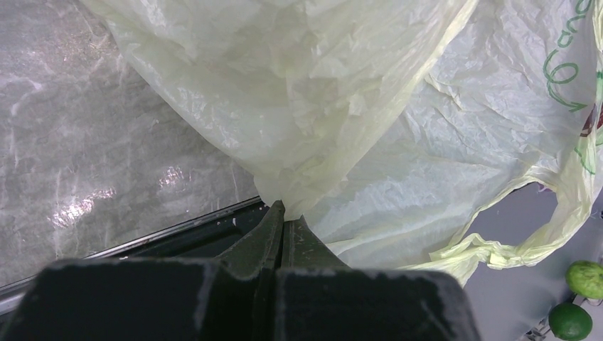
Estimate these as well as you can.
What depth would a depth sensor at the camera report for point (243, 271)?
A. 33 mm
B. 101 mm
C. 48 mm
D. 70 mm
D. 70 mm
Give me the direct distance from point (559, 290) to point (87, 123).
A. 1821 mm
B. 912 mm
B. 912 mm
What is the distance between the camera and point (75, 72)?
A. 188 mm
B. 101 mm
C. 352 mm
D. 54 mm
A. 188 mm
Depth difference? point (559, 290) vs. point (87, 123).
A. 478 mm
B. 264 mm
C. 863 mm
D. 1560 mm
A. 478 mm
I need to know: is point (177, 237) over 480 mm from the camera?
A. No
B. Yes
A. No
